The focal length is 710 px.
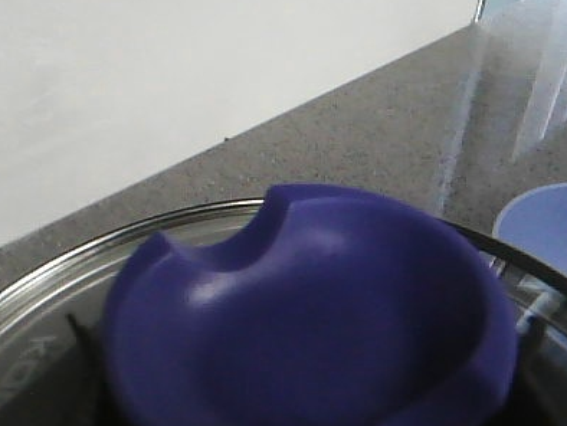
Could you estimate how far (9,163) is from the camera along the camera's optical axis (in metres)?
0.38

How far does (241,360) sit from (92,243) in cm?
8.8

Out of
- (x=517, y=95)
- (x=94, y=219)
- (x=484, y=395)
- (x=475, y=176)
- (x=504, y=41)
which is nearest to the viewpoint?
(x=484, y=395)

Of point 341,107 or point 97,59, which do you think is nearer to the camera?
point 97,59

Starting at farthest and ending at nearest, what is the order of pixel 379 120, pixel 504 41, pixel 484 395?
1. pixel 504 41
2. pixel 379 120
3. pixel 484 395

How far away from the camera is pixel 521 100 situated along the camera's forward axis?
598 millimetres

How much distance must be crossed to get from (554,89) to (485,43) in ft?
0.31

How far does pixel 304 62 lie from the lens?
537 millimetres

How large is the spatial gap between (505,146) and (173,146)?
253 millimetres

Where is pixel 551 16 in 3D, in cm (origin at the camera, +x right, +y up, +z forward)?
(29.3, 21.4, 75.5)

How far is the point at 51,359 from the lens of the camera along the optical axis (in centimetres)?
9.4

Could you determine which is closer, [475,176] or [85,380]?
[85,380]

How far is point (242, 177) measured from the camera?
1.542 feet

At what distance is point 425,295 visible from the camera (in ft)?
0.35

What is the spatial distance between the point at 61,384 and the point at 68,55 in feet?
1.01

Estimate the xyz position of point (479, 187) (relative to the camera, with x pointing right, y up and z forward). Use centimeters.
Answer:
(13.7, 1.8, 49.2)

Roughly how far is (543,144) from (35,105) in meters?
0.37

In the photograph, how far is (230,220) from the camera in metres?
0.18

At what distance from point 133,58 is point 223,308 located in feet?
1.08

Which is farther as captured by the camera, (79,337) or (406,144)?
(406,144)

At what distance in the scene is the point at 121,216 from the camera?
1.403 feet

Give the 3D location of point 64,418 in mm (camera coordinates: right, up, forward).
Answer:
(-29, -27, 97)

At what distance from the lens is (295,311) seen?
0.11 metres
